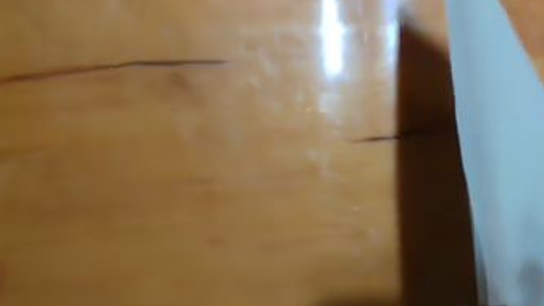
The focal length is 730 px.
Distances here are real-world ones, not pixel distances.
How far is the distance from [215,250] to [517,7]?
27.4cm

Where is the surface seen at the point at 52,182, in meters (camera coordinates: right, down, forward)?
(-0.151, 0.021, 0.533)

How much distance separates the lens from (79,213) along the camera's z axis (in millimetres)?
532

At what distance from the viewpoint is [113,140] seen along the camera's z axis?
52.9 cm

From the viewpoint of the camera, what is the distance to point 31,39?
1.742 ft

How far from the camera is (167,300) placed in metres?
0.53

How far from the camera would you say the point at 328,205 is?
518mm

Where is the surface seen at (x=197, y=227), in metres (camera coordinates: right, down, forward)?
(-0.052, 0.053, 0.526)

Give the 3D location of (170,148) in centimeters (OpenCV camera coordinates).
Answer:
(-7.1, -0.3, 52.5)

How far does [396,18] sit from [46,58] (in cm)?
24.5

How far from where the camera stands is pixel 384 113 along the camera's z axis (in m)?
0.51

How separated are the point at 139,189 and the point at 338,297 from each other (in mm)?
160

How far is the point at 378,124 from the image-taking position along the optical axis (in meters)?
0.51

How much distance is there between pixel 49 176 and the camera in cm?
53.3

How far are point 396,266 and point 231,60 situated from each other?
0.614 ft

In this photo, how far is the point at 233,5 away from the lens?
20.39 inches

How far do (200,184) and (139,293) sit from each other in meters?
0.09

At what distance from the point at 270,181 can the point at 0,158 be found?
0.612ft
